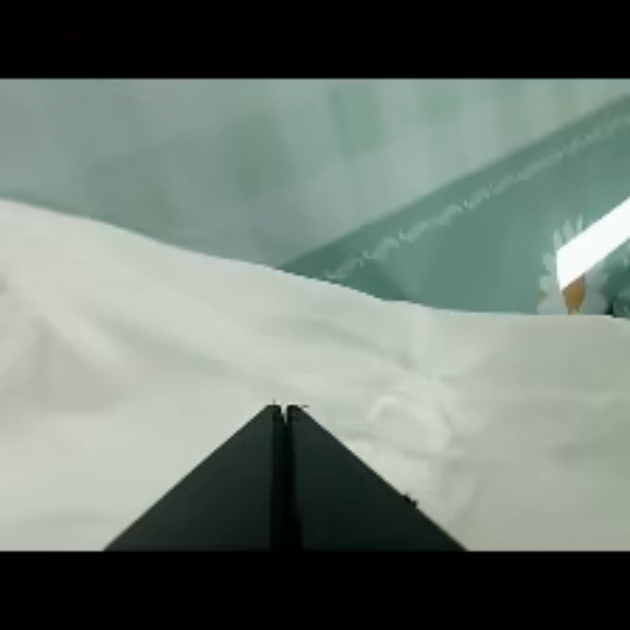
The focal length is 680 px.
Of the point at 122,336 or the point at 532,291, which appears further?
the point at 532,291

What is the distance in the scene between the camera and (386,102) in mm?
408

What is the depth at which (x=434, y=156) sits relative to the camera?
44.5 centimetres

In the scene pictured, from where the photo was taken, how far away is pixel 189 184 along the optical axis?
33.2 centimetres

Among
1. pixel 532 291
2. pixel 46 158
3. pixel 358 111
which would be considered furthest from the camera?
pixel 532 291

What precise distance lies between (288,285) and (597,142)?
35.7 centimetres

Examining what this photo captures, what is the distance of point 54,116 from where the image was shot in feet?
0.93

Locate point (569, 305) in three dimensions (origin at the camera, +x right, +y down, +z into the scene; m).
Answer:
(0.240, -0.018, 0.588)

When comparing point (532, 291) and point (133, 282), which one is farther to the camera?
point (532, 291)

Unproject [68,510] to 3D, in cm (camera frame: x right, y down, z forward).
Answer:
(-10.7, 8.8, 32.0)

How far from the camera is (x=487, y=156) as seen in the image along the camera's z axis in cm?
48.2

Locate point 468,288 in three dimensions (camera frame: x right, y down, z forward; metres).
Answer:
(0.127, -0.027, 0.493)

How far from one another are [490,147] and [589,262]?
184 millimetres

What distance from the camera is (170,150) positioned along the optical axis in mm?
322

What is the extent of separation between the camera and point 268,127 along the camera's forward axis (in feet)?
1.17

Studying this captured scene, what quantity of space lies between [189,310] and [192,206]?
0.05 meters

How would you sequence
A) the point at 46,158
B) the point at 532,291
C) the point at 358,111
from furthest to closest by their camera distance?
the point at 532,291 → the point at 358,111 → the point at 46,158

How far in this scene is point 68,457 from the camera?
31.7 cm

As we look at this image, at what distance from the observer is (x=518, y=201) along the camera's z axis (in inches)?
20.33

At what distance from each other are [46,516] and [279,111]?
0.23 m

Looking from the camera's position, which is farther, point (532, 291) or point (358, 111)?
point (532, 291)

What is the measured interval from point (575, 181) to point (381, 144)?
9.34 inches

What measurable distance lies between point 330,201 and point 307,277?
0.05m
